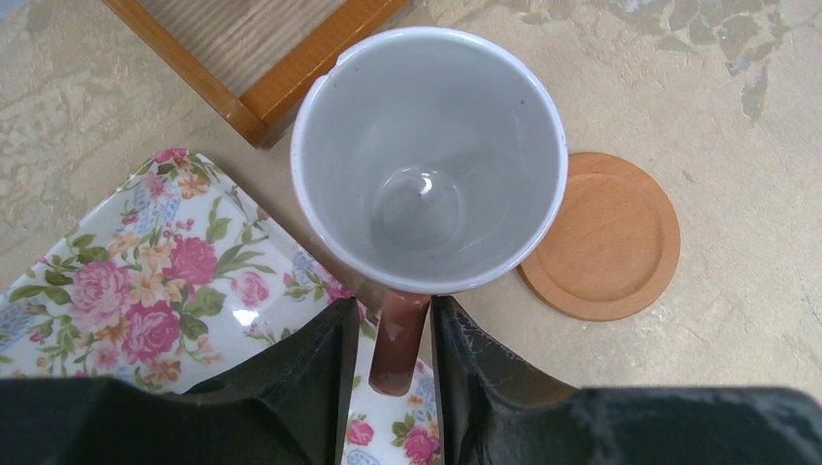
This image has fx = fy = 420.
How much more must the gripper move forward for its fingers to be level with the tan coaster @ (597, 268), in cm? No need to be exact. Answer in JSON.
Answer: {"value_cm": 5}
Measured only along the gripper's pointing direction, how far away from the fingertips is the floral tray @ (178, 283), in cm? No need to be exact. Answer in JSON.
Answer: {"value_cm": 4}
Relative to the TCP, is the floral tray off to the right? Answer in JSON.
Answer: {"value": false}
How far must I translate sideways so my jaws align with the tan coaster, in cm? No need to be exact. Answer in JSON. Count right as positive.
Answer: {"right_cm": 10}
